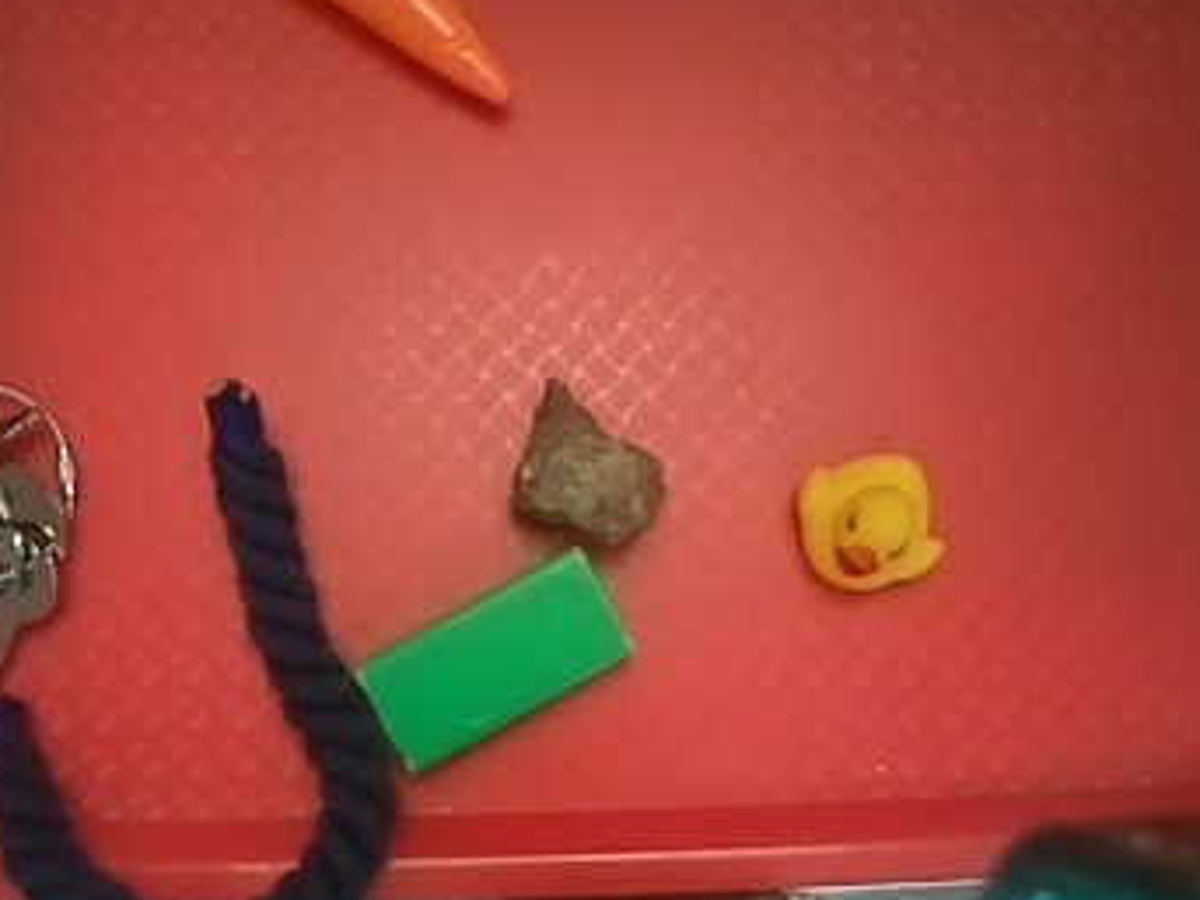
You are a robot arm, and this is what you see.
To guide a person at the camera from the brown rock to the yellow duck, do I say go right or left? right
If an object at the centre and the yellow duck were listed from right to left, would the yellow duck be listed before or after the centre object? before
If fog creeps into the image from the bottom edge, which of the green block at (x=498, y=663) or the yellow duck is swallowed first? the green block
